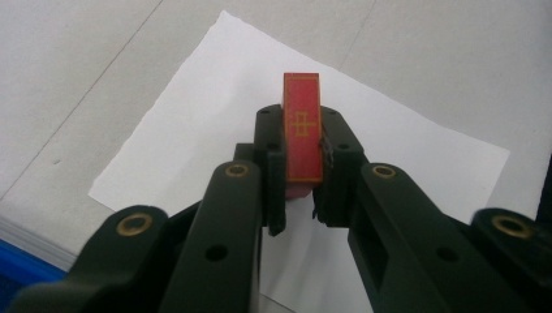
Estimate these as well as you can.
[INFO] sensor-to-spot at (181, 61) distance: 13 cm
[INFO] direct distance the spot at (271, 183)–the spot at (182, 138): 6 cm
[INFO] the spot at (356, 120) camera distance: 13 cm
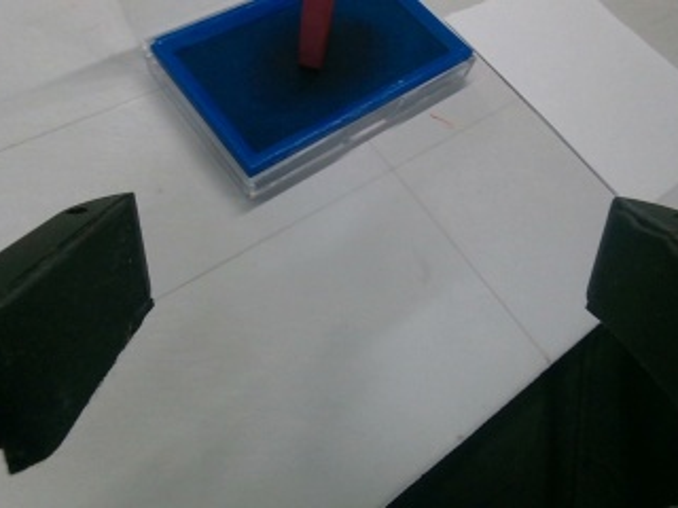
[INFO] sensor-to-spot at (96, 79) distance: 21 cm
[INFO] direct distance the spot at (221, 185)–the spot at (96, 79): 8 cm
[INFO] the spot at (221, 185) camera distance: 20 cm
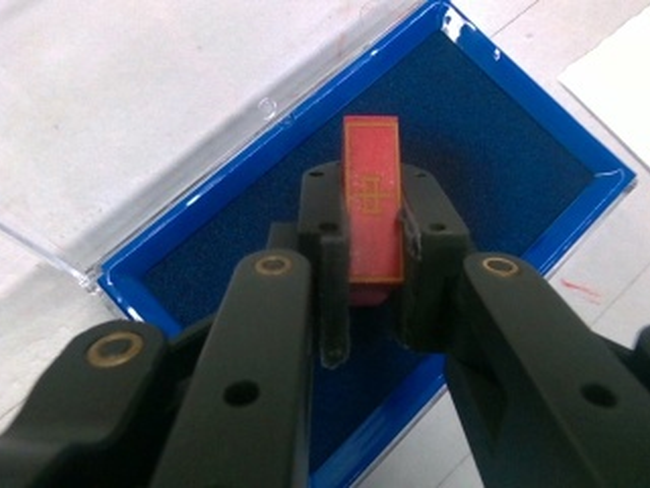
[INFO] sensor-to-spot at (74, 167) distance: 14 cm
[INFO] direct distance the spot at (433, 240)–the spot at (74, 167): 11 cm
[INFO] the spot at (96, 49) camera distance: 14 cm
